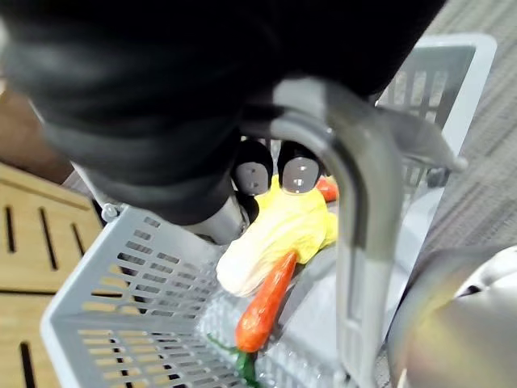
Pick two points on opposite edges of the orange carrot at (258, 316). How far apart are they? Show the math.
True size: about 13.4 cm
Opposite edges: (244, 350), (286, 254)
Apparent size = sqrt((286 - 244)^2 + (350 - 254)^2) = 105 px
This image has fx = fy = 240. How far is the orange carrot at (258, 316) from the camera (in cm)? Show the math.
Distance from the camera = focal length * true size / apparent size = 240 * 13.4 / 105 = 30.6 cm
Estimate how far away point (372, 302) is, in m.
0.090
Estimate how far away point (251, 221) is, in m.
0.122
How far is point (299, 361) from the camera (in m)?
0.306
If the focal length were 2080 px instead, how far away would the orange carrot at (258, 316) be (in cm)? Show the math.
Distance from the camera = focal length * true size / apparent size = 2080 * 13.4 / 105 = 265.4 cm
